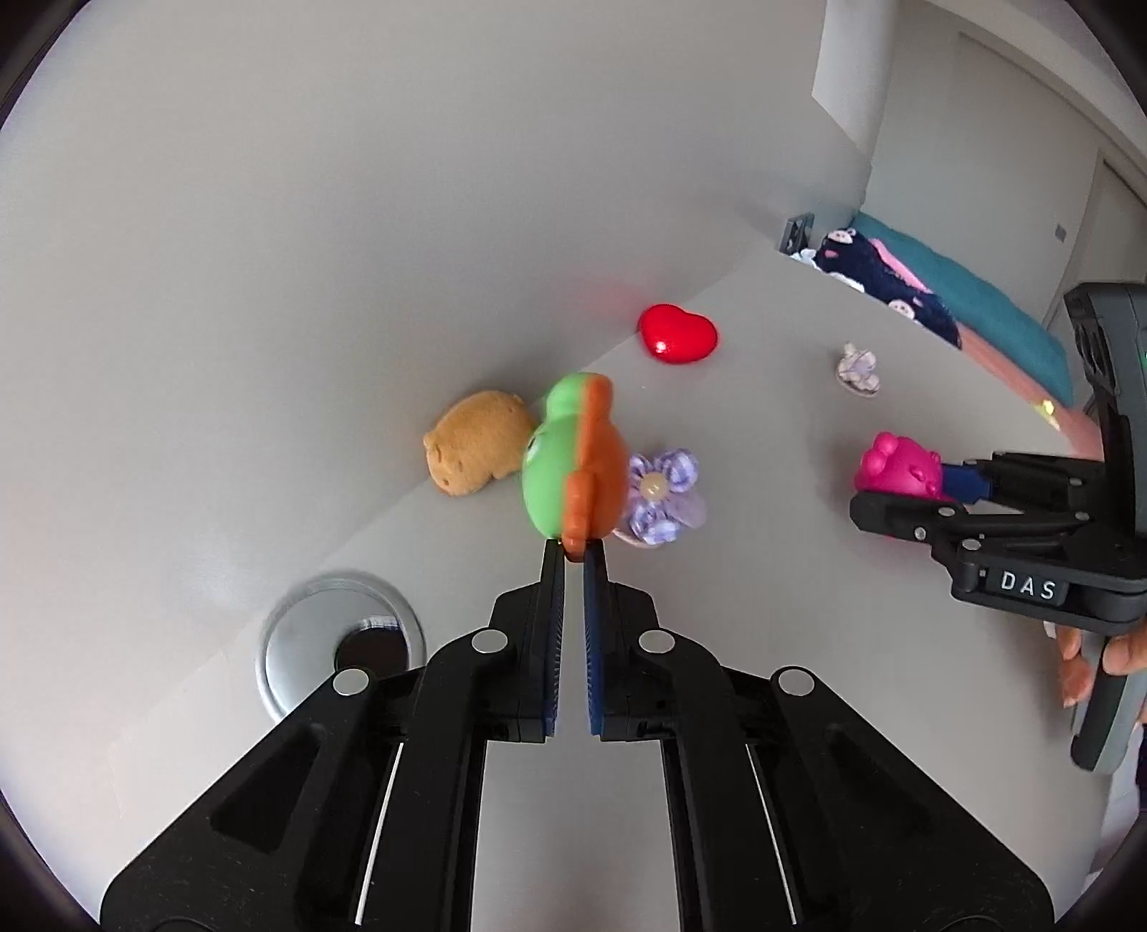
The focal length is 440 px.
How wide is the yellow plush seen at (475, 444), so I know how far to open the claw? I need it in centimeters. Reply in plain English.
Something like 4.4 centimetres.
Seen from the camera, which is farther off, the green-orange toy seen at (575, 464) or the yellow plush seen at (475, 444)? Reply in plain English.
Probably the yellow plush.
